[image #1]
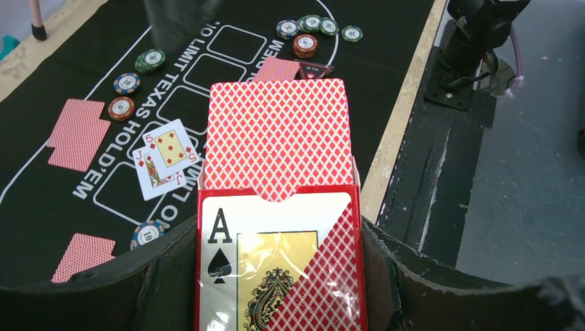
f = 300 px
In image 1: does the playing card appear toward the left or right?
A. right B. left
B.
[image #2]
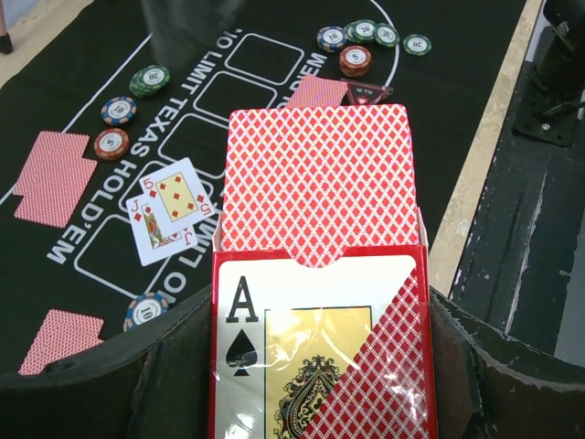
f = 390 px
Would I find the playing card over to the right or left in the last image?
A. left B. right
A.
